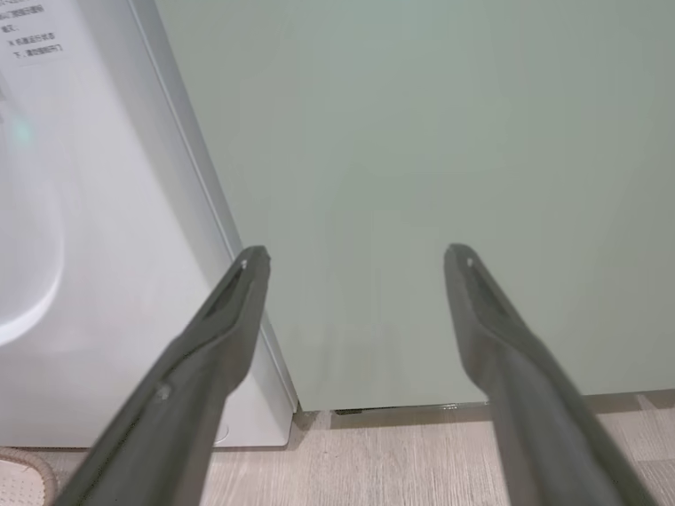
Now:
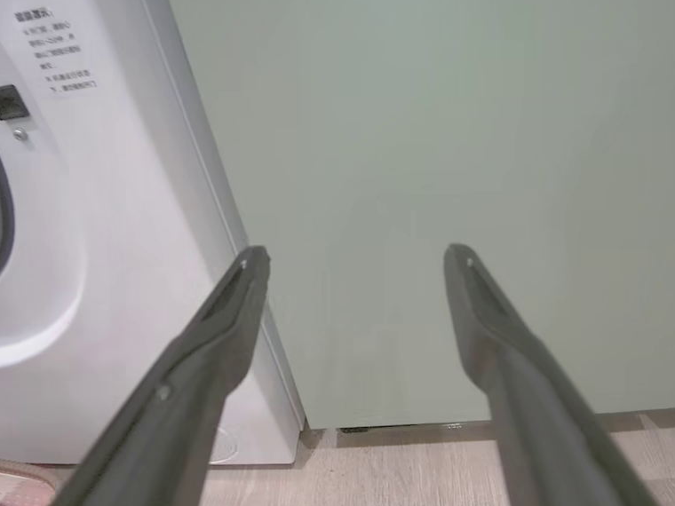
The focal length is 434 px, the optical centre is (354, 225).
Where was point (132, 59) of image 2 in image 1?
[101, 21]
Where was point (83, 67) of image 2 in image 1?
[48, 29]
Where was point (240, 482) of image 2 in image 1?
[233, 464]
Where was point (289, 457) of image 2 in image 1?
[282, 439]
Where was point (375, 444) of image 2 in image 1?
[369, 426]
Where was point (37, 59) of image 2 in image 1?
out of view
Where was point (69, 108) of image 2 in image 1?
[35, 75]
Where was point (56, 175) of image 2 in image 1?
[27, 150]
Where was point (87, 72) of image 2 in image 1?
[52, 35]
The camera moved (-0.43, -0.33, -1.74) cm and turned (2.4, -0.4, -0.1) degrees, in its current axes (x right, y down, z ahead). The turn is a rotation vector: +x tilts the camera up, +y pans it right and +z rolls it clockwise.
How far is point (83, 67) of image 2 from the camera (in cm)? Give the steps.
Same point in image 1: (48, 29)
Lens distortion: too large to triangulate
Depth by eye ≈ 25.5 cm
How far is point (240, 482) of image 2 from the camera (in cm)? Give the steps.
Same point in image 1: (233, 464)
Lens distortion: small
Corrected for the turn = (233, 464) rotated by (-2.4, 0.4, 0.1) degrees = (233, 488)
Parallax in x = 233 − 240 = -7 px, too small to triangulate
Depth by eye ≈ 55.6 cm
